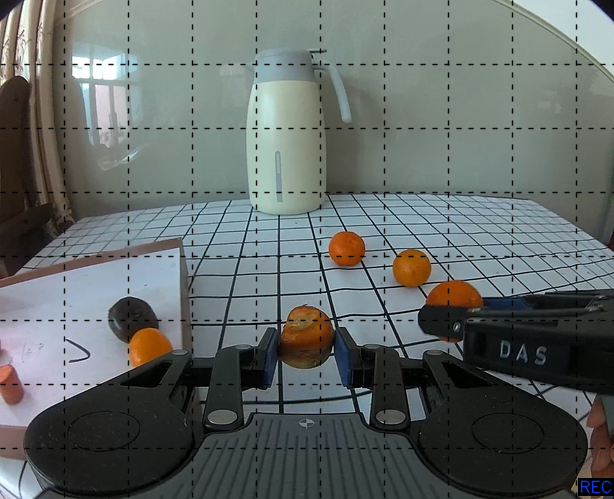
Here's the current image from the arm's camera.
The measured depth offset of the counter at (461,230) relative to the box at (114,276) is 149mm.
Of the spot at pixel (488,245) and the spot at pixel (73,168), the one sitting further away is the spot at pixel (73,168).
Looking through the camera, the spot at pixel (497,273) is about 294mm away.
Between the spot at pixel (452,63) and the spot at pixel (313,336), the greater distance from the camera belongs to the spot at pixel (452,63).
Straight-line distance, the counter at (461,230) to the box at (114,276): 475mm.
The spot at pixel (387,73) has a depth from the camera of 465mm.
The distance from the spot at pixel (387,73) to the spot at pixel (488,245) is 385mm.
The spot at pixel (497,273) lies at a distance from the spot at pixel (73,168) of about 847mm.
